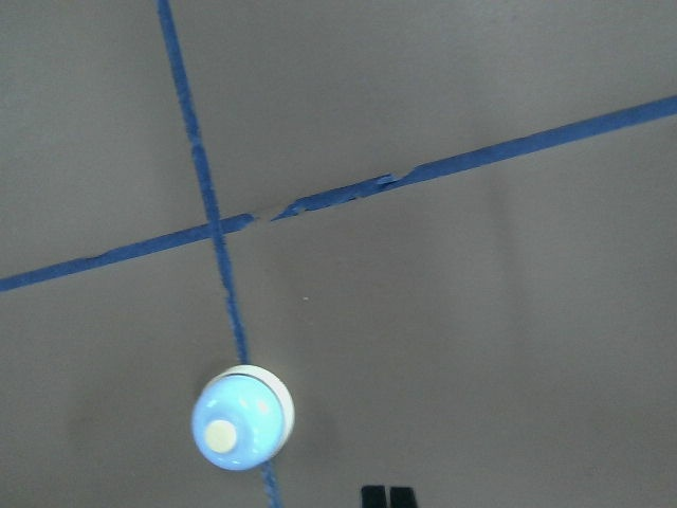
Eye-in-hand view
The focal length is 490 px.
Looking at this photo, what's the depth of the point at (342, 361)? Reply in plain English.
The camera is separated from the point at (342, 361) by 31.9 cm.

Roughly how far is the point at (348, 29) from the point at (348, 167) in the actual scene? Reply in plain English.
The straight-line distance between the point at (348, 29) and the point at (348, 167) is 8.7 cm.

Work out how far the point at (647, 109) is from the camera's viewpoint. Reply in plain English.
In camera coordinates, the point at (647, 109) has a depth of 27.2 cm.

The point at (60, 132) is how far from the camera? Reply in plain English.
Measured from the camera, the point at (60, 132) is 35.9 cm away.

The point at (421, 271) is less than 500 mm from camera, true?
Yes

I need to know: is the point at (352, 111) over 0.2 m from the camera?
Yes

